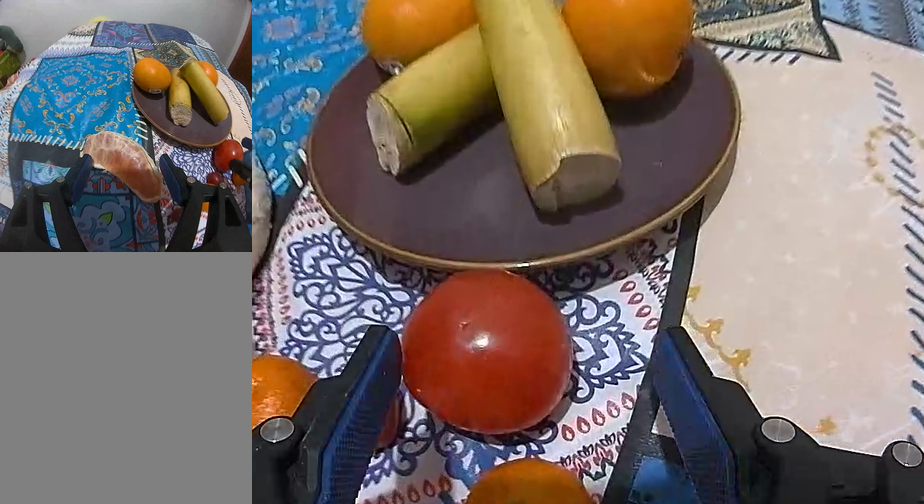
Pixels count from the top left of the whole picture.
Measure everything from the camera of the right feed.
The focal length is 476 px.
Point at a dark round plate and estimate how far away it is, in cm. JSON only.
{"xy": [639, 173], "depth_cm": 17.9}
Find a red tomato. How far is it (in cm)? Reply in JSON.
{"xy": [488, 350], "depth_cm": 11.5}
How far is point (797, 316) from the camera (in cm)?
14.4
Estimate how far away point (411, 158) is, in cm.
18.6
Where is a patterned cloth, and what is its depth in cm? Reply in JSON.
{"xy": [846, 188], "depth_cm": 17.1}
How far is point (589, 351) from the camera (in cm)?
14.7
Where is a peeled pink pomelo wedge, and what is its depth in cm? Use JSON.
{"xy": [252, 234], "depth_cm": 18.4}
